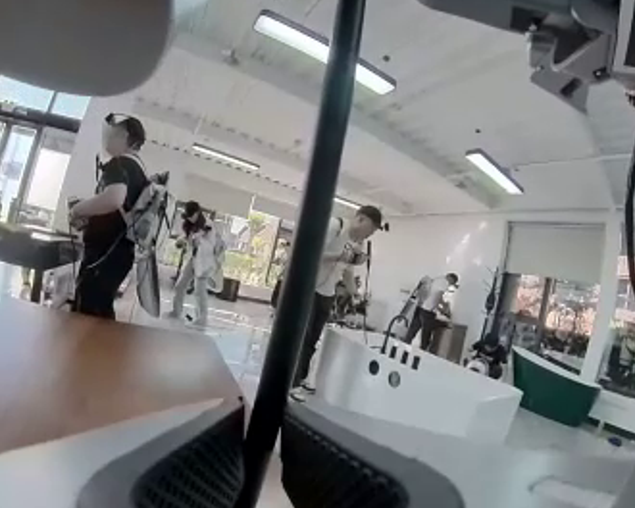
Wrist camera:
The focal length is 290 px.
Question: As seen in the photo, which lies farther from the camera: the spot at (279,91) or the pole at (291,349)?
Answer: My answer is the spot at (279,91).

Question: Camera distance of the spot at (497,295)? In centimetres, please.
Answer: Close to 460.2 cm.

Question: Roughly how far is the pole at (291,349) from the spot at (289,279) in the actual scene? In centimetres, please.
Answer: They're about 2.5 cm apart.

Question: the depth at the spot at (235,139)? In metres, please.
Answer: 4.345 m or so.

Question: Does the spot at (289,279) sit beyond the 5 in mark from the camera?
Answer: No

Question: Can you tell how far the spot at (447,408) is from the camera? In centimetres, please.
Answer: About 156.9 cm.

